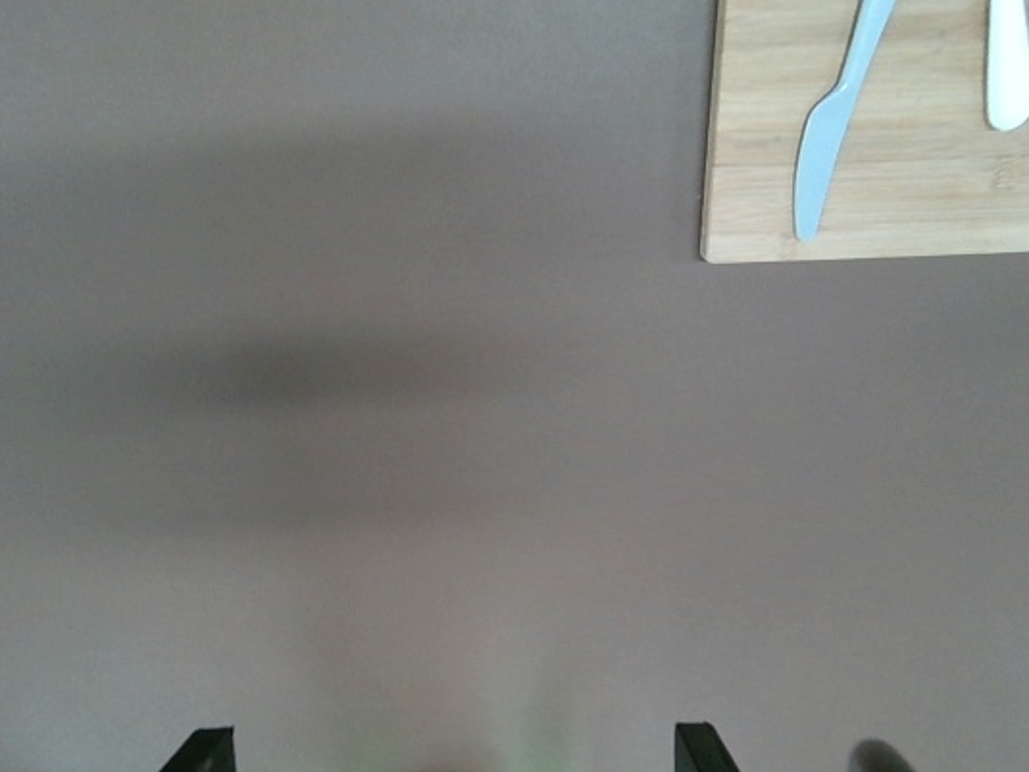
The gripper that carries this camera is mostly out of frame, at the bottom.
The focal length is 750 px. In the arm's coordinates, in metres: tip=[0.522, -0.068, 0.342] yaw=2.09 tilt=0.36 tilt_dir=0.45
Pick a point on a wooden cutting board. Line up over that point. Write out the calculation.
Wooden cutting board: at (929, 181)
Spot straight below the gripper: (494, 307)
Offset right in the picture ≈ 0.253 m
Offset up in the picture ≈ 0.074 m
Picture right, in the arm's axes = (cos(yaw), sin(yaw)) = (cos(2.09), sin(2.09)) = (-0.496, 0.868)
Picture up, in the arm's axes = (-sin(yaw), cos(yaw)) = (-0.868, -0.496)
Move = offset right × picture right + offset up × picture up = 0.253 × (-0.496, 0.868) + 0.074 × (-0.868, -0.496) = (-0.190, 0.183) m
Goal = tip + move = (0.522, -0.068) + (-0.190, 0.183) = (0.332, 0.115) m
Length of the move = √((-0.190)² + 0.183²) = 0.264 m
Lined up already (within 0.02 m)? 0.264 ≥ 0.02, so no
